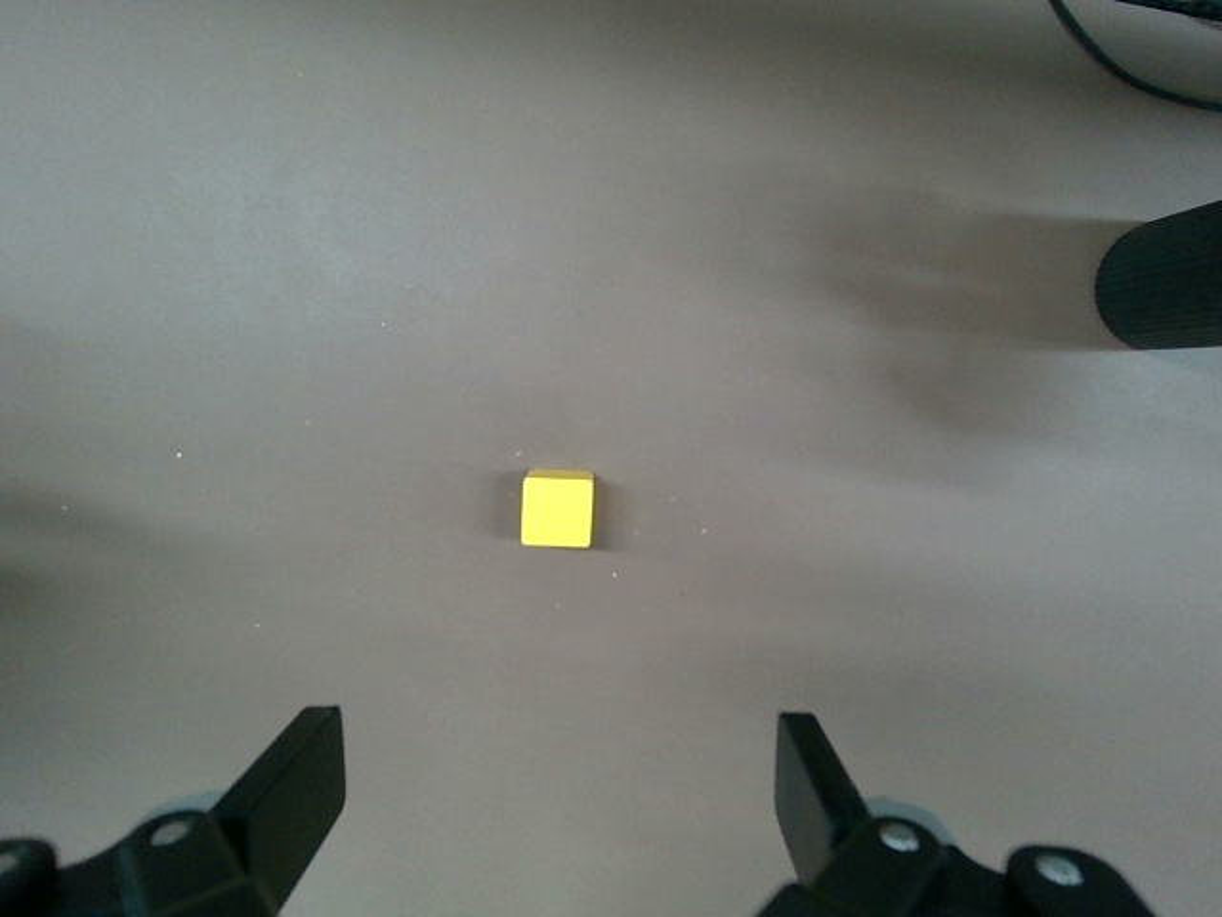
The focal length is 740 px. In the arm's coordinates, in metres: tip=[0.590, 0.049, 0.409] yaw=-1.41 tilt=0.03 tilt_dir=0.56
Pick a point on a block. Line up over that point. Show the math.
Block: at (558, 509)
Going straight down, the gripper lands at: (603, 491)
Offset right in the image ≈ -0.031 m
Offset up in the image ≈ -0.006 m
Image right, in the arm's axes = (cos(yaw), sin(yaw)) = (cos(-1.41), sin(-1.41)) = (0.160, -0.987)
Image up, in the arm's axes = (-sin(yaw), cos(yaw)) = (0.987, 0.160)
Move = offset right × image right + offset up × image up = -0.031 × (0.160, -0.987) + (-0.006) × (0.987, 0.160) = (-0.011, 0.030) m
Target = tip + move = (0.590, 0.049) + (-0.011, 0.030) = (0.579, 0.079) m
Distance to move = √((-0.011)² + 0.030²) = 0.032 m
Lined up already (within 0.02 m)? 0.032 ≥ 0.02, so no
